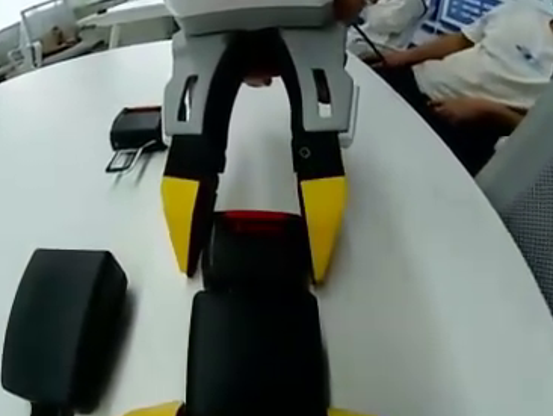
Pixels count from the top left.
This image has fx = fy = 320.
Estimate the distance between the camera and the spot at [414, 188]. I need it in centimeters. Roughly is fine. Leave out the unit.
24
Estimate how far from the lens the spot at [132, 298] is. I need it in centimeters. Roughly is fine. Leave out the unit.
15
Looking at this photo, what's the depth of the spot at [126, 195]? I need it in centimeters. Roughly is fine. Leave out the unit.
21
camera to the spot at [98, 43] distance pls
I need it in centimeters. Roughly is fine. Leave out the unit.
196
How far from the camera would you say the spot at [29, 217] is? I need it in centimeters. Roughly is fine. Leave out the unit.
19
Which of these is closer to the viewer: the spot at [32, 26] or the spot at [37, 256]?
spot at [37, 256]
